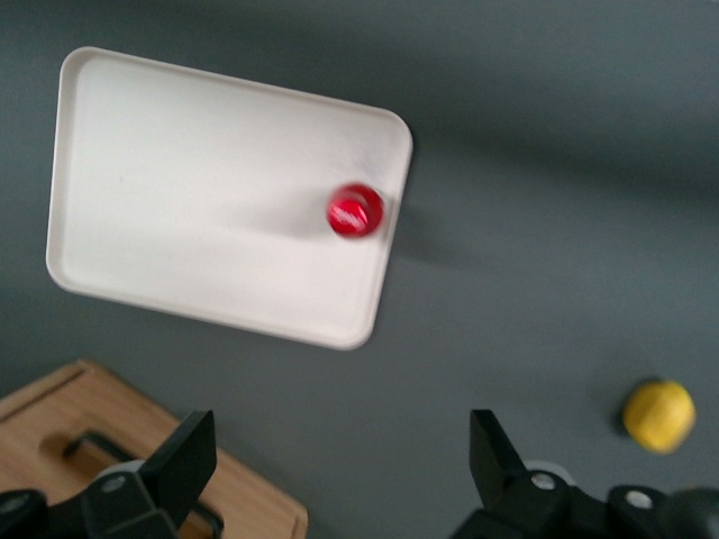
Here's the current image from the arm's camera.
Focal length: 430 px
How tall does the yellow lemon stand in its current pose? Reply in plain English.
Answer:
Its top is 0.048 meters up.
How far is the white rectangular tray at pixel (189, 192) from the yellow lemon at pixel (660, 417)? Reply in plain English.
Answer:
Just about 0.583 meters.
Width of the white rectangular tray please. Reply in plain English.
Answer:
Somewhere near 0.271 meters.
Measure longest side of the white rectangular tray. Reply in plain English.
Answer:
Approximately 0.384 meters.
